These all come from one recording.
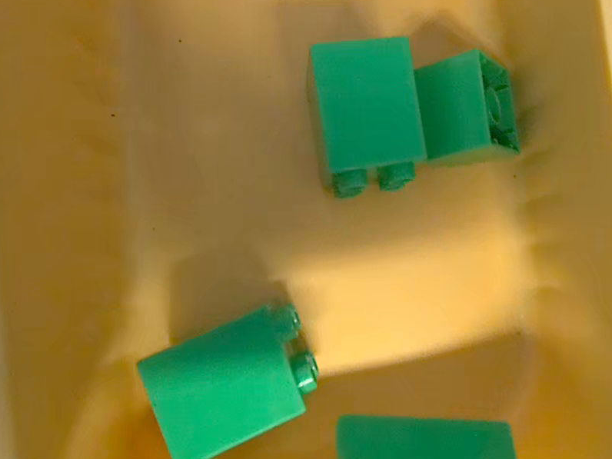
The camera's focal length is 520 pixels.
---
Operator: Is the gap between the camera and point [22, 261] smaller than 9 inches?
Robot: yes
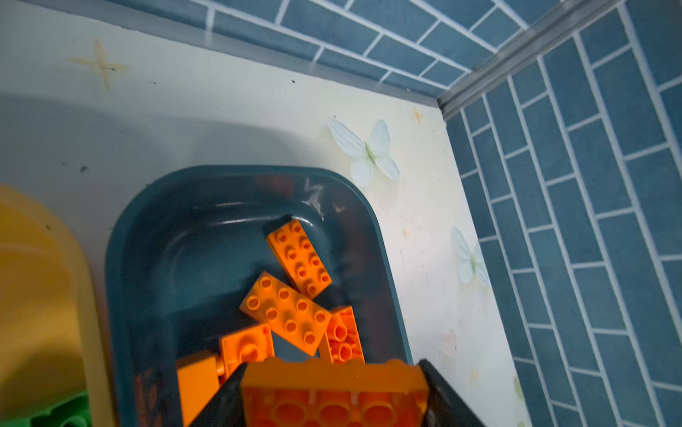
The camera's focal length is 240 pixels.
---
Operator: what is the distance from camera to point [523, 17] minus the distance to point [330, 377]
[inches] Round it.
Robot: 10 inches more distance.
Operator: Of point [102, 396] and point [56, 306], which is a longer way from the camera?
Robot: I'd go with point [56, 306].
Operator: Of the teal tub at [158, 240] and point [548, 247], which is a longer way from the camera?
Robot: Point [548, 247], I'd say.
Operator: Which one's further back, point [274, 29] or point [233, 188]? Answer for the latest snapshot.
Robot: That would be point [274, 29].
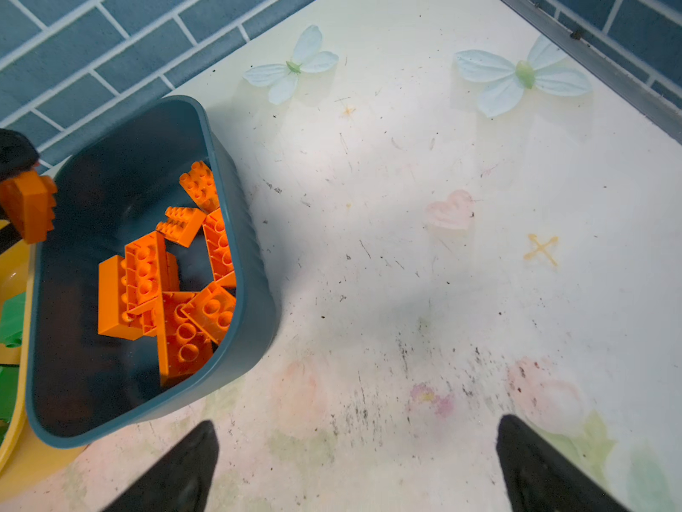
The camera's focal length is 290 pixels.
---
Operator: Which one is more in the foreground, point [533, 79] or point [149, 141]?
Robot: Point [533, 79] is nearer.
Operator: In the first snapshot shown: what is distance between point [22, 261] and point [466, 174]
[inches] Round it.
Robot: The distance is about 5 inches.
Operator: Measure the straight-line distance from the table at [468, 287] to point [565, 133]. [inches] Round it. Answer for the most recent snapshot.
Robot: I'd say 6 inches.
